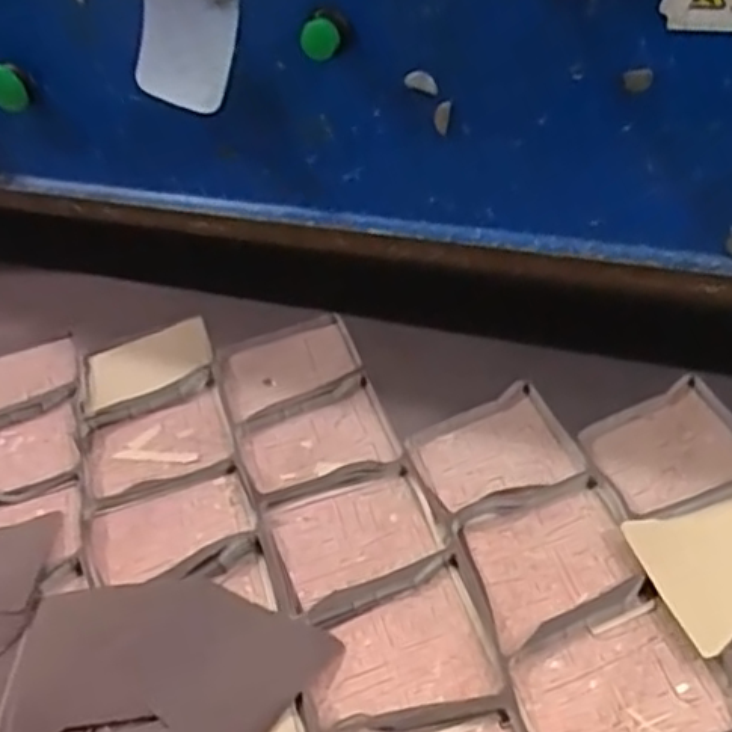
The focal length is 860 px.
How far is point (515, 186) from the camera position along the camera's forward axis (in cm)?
60.0

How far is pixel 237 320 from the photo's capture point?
0.776 metres

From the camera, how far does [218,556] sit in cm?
56.1

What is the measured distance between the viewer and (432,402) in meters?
0.652

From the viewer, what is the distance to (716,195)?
545 mm

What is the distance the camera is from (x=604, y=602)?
501 mm

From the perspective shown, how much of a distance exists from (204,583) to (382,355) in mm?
243

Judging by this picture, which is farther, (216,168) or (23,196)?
(23,196)

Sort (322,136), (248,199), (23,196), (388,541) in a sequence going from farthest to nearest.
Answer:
(23,196), (248,199), (322,136), (388,541)

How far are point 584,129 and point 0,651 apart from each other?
492mm

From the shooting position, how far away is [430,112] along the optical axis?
590mm

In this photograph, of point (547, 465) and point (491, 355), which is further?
point (491, 355)

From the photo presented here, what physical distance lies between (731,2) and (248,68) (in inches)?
12.76

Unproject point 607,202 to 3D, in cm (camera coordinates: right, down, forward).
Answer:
(16.5, -11.1, 57.9)

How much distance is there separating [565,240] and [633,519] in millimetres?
200

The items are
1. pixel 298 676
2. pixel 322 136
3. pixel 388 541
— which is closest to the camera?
pixel 298 676

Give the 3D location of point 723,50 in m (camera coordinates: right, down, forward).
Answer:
(0.207, -0.182, 0.492)

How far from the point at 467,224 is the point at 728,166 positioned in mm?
182

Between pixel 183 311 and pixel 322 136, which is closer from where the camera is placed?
pixel 322 136

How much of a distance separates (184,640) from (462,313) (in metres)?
0.401

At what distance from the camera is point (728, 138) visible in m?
0.520

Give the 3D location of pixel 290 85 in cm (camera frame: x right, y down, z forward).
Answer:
(-5.3, -19.9, 61.8)

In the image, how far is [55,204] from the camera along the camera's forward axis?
0.778m
